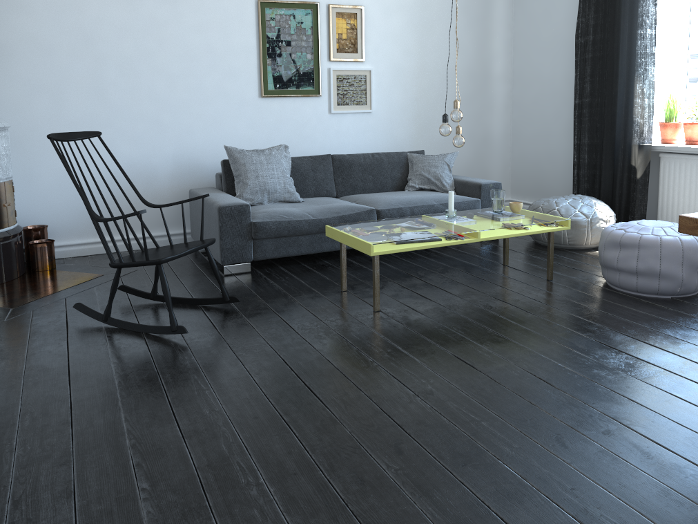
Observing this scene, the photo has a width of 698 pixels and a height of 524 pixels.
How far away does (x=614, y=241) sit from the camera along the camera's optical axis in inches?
142

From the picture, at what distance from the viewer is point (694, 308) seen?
3.34m

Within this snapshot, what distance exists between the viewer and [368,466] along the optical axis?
6.49 feet

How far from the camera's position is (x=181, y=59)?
477 cm

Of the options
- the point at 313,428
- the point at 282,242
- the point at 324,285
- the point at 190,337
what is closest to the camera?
the point at 313,428

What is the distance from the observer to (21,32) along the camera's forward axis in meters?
4.26

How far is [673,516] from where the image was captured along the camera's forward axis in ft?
5.69

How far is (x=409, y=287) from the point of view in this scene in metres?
3.82

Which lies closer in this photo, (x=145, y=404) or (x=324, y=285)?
(x=145, y=404)

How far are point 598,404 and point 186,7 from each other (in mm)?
4135

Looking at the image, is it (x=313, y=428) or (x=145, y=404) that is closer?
(x=313, y=428)

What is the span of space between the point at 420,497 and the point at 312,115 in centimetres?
408

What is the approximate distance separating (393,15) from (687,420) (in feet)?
14.4

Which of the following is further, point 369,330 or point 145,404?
point 369,330

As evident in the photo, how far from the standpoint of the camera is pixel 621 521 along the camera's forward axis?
1715mm

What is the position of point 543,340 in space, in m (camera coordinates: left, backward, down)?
(-0.92, -2.95, 0.37)

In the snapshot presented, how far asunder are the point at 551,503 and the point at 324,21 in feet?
14.7

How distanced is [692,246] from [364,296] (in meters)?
1.88

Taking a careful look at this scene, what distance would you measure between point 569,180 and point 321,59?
2.60 meters

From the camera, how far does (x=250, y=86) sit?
16.6 feet

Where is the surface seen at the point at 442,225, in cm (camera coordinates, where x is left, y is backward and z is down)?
(-164, -1071, -65)

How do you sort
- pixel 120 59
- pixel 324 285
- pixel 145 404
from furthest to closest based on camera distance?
pixel 120 59, pixel 324 285, pixel 145 404

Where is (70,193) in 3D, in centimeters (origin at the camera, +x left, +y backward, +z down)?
(214, -466, -53)
